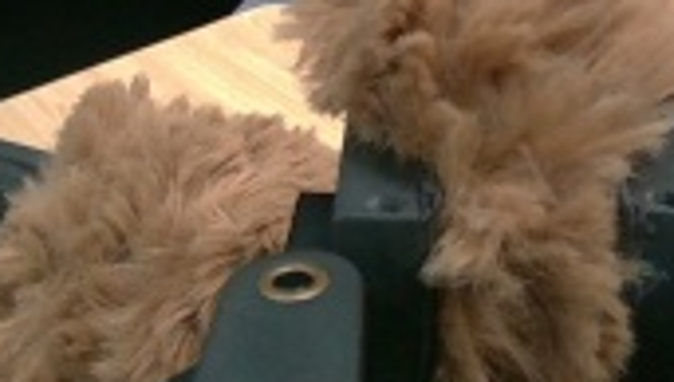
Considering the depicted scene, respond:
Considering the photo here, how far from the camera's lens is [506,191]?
8.3cm

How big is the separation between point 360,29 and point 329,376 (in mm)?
40

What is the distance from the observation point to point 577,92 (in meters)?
0.09

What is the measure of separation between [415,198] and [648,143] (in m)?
0.03

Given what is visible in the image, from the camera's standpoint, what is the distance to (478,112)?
3.39 inches

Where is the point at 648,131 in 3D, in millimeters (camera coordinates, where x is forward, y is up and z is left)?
(85, 6, -32)

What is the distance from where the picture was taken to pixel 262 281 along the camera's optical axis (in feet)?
0.24

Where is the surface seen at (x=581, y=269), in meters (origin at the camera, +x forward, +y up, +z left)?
(0.080, -0.007, -0.023)

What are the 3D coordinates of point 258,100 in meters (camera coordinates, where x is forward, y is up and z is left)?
(0.564, 0.060, 0.050)

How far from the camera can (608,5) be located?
0.09 meters

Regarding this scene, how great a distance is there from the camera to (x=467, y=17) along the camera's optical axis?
87 millimetres

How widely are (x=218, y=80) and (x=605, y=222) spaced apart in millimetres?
519

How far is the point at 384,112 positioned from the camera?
8.9 cm

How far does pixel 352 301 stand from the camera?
0.07 meters

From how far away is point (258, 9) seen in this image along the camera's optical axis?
2.179ft

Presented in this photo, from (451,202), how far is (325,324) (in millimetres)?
22
